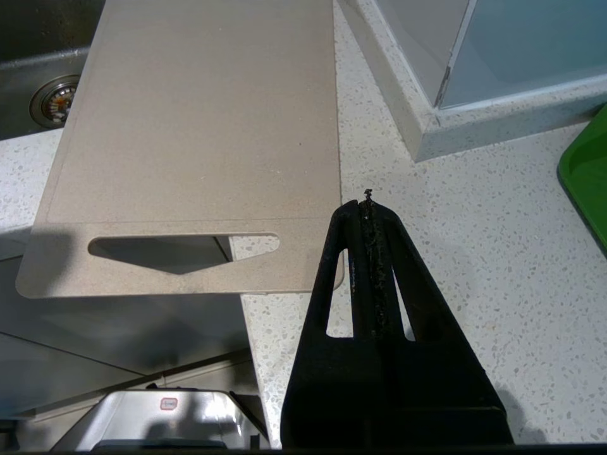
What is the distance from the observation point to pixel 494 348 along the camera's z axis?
0.871 ft

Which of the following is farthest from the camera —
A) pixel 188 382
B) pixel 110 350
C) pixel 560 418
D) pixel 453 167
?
pixel 188 382

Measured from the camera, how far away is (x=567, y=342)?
0.868 feet

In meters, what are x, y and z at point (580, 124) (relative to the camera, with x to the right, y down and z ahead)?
(0.251, -0.094, 0.354)

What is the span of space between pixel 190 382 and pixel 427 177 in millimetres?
989

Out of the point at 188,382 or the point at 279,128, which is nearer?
the point at 279,128

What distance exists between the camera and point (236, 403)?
2.783 feet

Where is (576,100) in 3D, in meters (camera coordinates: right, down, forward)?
(0.232, -0.108, 0.330)

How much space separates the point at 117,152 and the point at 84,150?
30mm

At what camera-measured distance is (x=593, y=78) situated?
33.4 centimetres

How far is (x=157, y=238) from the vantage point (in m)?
0.331

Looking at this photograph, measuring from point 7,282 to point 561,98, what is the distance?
56.2 centimetres

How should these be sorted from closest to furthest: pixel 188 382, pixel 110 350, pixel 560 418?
pixel 560 418, pixel 110 350, pixel 188 382

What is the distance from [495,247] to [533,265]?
30mm

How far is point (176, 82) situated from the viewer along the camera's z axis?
392mm

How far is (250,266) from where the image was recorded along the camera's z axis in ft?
1.012

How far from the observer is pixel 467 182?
0.327 metres

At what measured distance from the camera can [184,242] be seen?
1.083 feet

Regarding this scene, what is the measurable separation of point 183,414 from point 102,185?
648 mm

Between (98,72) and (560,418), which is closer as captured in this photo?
(560,418)

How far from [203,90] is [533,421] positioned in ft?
1.220

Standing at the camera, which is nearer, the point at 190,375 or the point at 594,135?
the point at 594,135

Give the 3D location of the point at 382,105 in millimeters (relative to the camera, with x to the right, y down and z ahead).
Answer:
(71, -110, 363)
